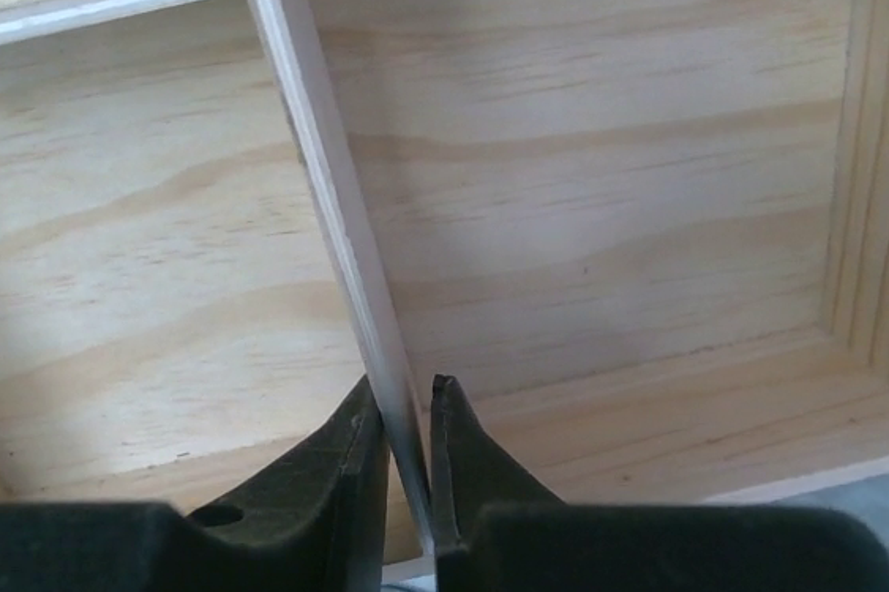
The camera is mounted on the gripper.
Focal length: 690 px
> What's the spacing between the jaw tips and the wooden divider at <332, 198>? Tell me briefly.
5.6 centimeters in a straight line.
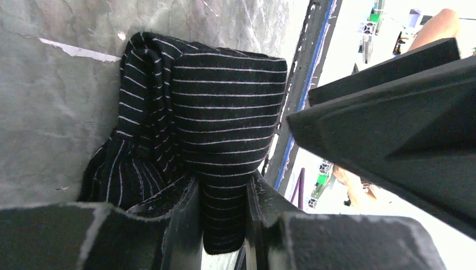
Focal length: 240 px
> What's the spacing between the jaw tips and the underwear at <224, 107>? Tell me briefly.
6.0 centimeters in a straight line.
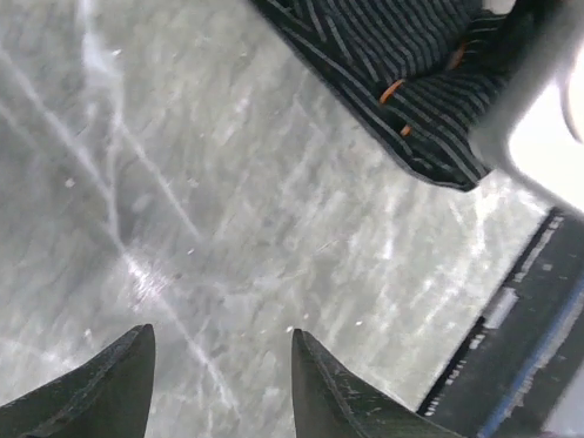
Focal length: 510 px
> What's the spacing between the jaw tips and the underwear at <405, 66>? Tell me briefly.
15.8 centimeters in a straight line.
